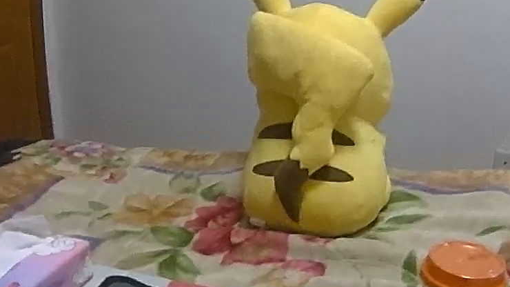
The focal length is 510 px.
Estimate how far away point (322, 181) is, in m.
0.762
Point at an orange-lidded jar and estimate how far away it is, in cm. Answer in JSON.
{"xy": [464, 278], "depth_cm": 41.0}
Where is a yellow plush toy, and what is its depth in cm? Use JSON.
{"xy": [319, 63], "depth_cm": 69.8}
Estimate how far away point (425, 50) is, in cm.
161.7
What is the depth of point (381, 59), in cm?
77.6
